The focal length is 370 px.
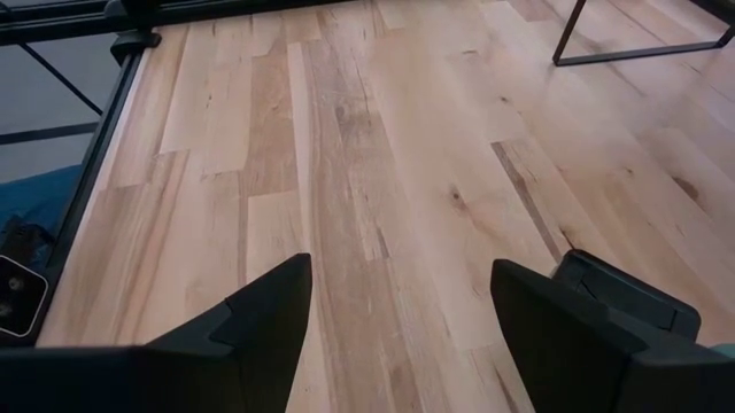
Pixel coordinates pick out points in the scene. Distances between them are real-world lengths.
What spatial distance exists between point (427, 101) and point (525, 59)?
0.463ft

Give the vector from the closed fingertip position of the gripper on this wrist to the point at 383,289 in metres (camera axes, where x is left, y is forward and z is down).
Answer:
(0.001, 0.152, 0.037)

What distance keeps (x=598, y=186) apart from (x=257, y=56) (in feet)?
1.312

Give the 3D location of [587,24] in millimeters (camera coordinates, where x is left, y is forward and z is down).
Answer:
(-279, 471, -238)

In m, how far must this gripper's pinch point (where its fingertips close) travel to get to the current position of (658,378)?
0.064

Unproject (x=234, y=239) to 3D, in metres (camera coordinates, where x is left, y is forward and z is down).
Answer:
(0.107, 0.294, 0.023)

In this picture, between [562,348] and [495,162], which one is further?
[495,162]

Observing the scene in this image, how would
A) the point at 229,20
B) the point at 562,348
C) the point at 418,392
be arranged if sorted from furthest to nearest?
the point at 229,20 → the point at 418,392 → the point at 562,348

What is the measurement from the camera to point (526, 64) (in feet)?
1.380

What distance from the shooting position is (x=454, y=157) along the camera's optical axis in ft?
1.105

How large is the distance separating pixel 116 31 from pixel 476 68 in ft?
1.617

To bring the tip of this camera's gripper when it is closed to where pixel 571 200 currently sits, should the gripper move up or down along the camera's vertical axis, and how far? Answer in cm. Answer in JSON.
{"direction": "up", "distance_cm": 2.7}

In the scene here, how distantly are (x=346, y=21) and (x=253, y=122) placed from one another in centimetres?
22.3

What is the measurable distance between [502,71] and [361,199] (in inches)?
9.35

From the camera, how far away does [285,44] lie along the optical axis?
473 millimetres

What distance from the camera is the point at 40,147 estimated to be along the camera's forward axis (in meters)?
1.548

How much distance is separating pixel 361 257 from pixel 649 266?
0.207m

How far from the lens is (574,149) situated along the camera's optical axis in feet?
1.105

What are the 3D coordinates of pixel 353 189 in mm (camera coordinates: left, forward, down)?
(14, 319, -17)

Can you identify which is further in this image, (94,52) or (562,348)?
(94,52)

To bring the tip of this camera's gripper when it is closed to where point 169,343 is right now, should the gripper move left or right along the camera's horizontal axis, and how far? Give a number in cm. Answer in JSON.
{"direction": "left", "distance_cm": 4.2}

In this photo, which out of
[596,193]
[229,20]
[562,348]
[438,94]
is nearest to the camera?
[562,348]

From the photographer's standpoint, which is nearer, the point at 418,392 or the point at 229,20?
the point at 418,392

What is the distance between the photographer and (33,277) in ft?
0.830

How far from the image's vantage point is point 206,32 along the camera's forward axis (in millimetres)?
501

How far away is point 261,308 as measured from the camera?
0.071 m

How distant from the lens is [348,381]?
0.741 ft
